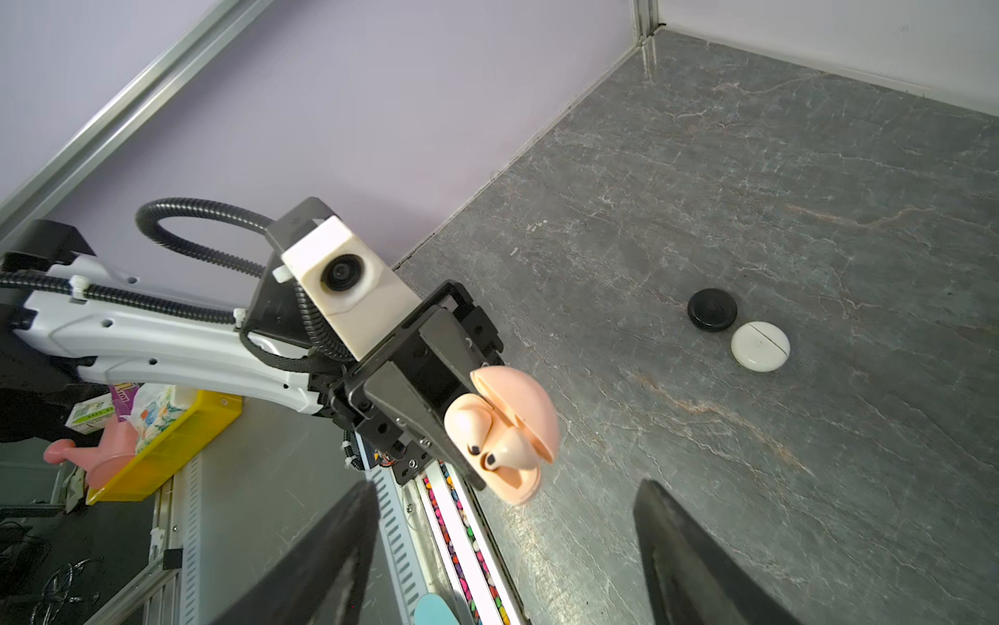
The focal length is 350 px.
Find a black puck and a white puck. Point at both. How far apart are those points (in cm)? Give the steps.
Black puck: at (713, 309), depth ≈ 40.0 cm
White puck: at (759, 345), depth ≈ 36.3 cm
Offset across the image ≈ 4.3 cm
Depth offset = 40.0 - 36.3 = 3.7 cm
Distance = √(offset across the image² + depth offset²) = √(4.3² + 3.7²) = 5.7 cm
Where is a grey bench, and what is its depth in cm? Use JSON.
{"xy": [757, 162], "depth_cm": 46.8}
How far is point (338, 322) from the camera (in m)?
0.173
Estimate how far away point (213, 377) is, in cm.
28.2
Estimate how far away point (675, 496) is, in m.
0.353
